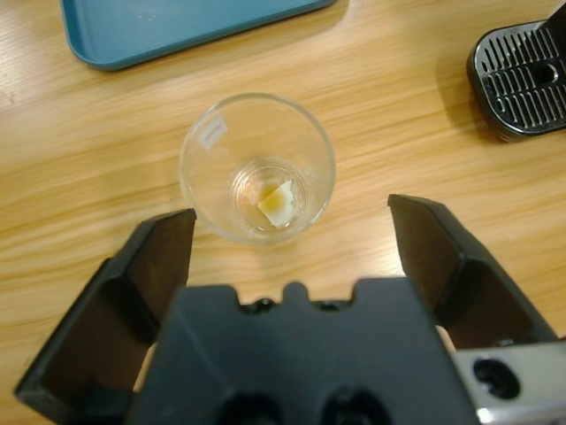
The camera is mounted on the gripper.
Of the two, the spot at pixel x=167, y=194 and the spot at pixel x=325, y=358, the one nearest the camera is the spot at pixel x=325, y=358.
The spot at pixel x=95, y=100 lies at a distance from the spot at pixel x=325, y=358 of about 0.26 m.
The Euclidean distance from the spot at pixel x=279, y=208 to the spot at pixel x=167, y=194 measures 0.09 m.
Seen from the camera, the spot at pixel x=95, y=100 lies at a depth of 0.21 m.
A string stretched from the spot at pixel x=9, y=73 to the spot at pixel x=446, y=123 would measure 0.37 m.
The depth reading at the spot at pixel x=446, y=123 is 0.21 m.
